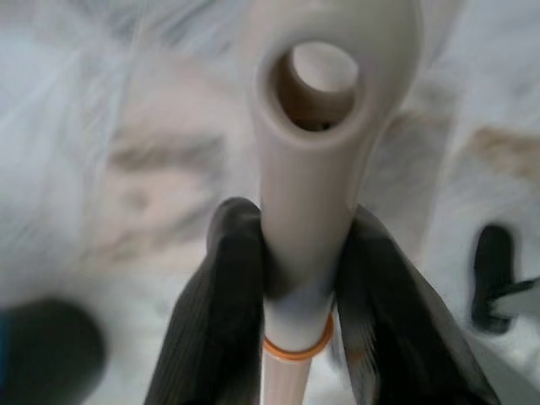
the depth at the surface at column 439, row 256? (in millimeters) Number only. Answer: 634
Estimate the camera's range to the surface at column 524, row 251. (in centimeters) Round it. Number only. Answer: 62
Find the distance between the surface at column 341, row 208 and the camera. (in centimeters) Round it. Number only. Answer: 7
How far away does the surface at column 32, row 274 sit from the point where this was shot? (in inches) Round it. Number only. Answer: 30
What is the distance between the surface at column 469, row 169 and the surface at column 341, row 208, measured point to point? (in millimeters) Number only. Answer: 665
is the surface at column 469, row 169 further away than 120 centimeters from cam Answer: No.
